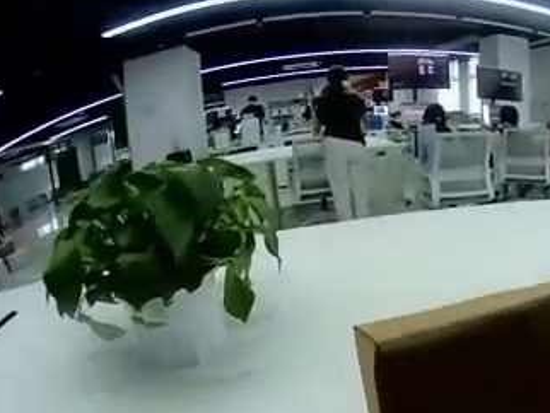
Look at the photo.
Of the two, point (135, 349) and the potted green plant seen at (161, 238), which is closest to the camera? the potted green plant seen at (161, 238)
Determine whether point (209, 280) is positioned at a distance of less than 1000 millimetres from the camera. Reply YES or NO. YES
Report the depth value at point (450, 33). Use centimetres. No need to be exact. 508 centimetres
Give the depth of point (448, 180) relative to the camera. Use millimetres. 2365 millimetres
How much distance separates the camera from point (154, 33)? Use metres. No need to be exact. 4.67 metres
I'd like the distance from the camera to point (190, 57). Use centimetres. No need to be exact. 540 centimetres
